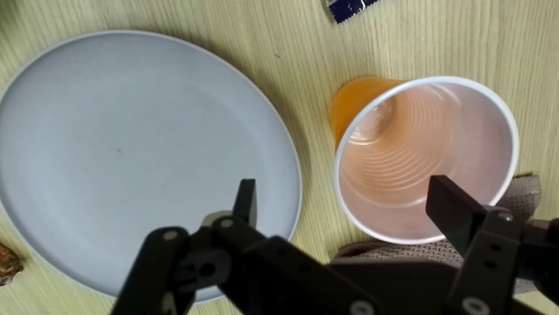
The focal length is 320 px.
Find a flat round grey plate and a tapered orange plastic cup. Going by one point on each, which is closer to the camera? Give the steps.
Flat round grey plate: pixel (144, 147), depth ~ 28.1 cm
Tapered orange plastic cup: pixel (410, 151), depth ~ 24.6 cm
Comparison: 24.6 < 28.1
Answer: tapered orange plastic cup
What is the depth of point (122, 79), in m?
0.258
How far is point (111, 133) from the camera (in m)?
0.275
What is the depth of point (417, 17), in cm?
24.3
